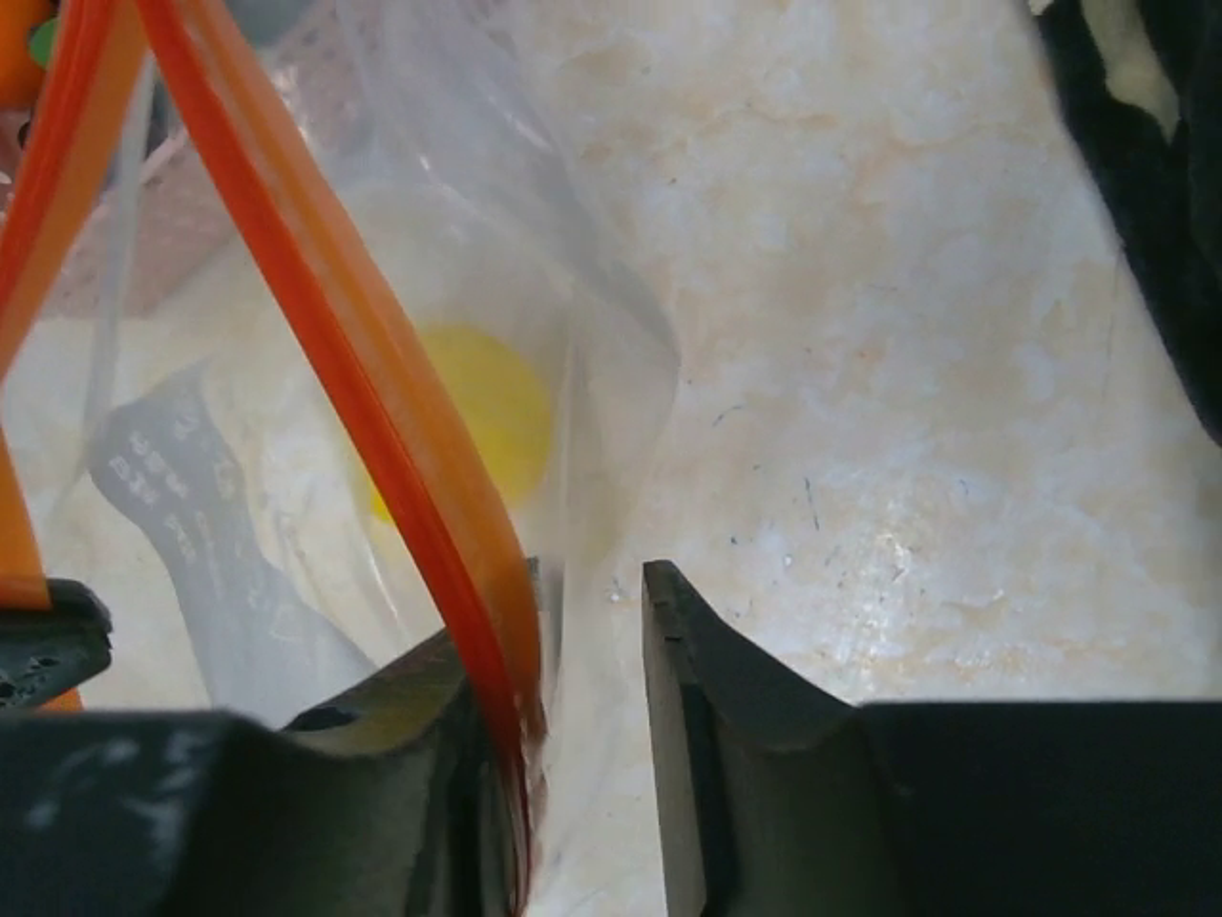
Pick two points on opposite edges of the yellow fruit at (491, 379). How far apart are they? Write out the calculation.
Physical size ≈ 8.2 cm
Endpoints: (462, 323), (542, 477)
Apparent size = √((542 - 462)² + (477 - 323)²) = 174 px
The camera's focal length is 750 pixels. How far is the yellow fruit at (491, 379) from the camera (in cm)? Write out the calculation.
Depth = focal length · physical size / apparent size = 750 · 8.2 / 174 = 35.3 cm
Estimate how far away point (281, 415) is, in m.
0.377
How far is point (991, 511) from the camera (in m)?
0.327
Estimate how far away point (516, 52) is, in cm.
34.5
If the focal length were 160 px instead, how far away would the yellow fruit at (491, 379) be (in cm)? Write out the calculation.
Depth = focal length · physical size / apparent size = 160 · 8.2 / 174 = 7.5 cm
